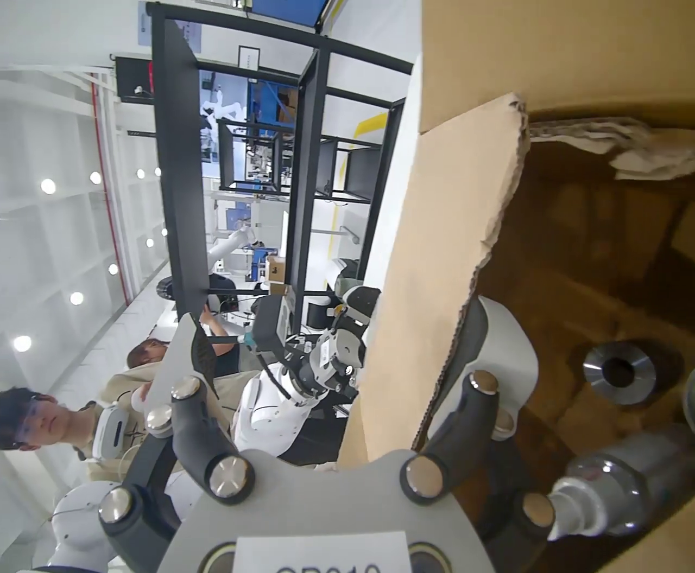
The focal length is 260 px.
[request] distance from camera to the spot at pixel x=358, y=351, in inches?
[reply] 13.2
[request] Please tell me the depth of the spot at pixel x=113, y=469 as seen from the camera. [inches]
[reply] 29.1
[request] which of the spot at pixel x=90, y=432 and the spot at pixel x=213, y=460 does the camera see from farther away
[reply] spot at pixel x=90, y=432
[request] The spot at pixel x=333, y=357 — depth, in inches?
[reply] 12.5
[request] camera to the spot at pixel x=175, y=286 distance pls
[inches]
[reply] 27.1
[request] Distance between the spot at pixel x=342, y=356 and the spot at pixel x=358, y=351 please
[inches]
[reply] 0.9
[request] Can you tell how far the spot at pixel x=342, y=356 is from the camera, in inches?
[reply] 12.6
